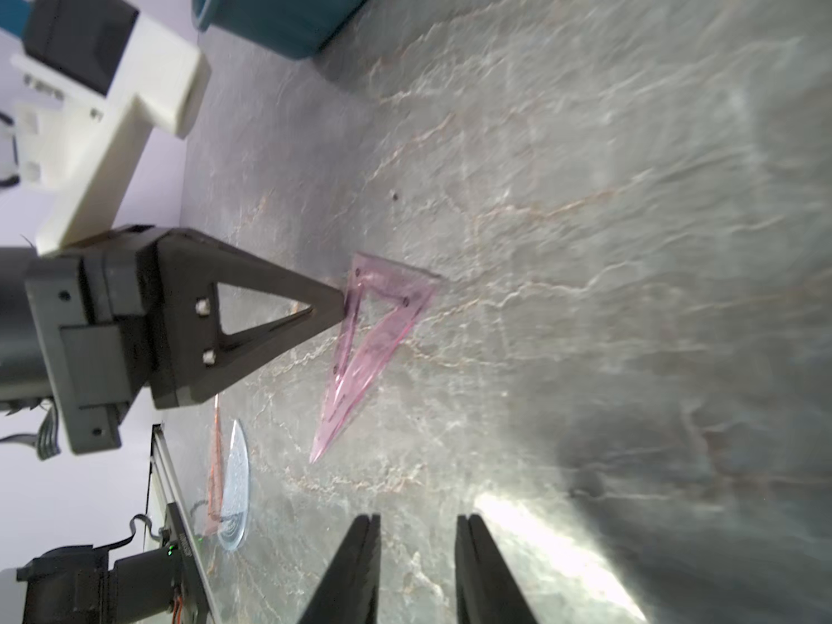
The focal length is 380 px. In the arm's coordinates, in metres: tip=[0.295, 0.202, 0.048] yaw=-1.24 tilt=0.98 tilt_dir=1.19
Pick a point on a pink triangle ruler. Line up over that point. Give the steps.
Pink triangle ruler: at (401, 284)
Spot straight below the gripper: (509, 503)
Offset right in the image ≈ -0.053 m
Offset up in the image ≈ 0.075 m
Image right, in the arm's axes = (cos(yaw), sin(yaw)) = (cos(-1.24), sin(-1.24)) = (0.325, -0.946)
Image up, in the arm's axes = (-sin(yaw), cos(yaw)) = (0.946, 0.325)
Move = offset right × image right + offset up × image up = -0.053 × (0.325, -0.946) + 0.075 × (0.946, 0.325) = (0.054, 0.075) m
Target = tip + move = (0.295, 0.202) + (0.054, 0.075) = (0.349, 0.277) m
Distance to move = √(0.054² + 0.075²) = 0.092 m
Lined up before the move (within 0.02 m)? 0.092 ≥ 0.02, so no
